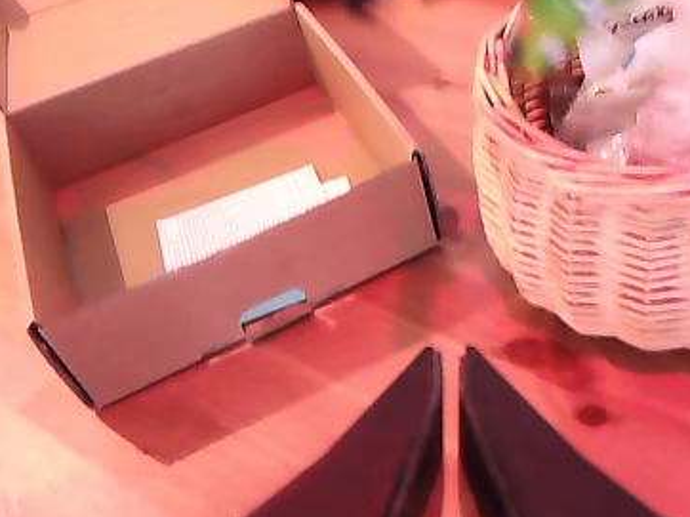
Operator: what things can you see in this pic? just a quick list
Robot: open cardboard box, ribbed white item, wicker basket, gripper fingers, wooden surface
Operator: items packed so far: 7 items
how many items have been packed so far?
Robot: 7 items
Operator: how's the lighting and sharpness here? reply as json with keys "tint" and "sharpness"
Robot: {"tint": "reddish pink", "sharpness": "a bit blurry"}
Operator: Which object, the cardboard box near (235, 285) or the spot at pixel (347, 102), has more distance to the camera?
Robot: spot at pixel (347, 102)
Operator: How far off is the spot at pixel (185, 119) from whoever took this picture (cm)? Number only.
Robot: 59.3
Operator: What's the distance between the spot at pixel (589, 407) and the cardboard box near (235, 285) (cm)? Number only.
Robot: 17.6
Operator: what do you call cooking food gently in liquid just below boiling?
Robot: simmering
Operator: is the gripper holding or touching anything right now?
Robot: no, nothing
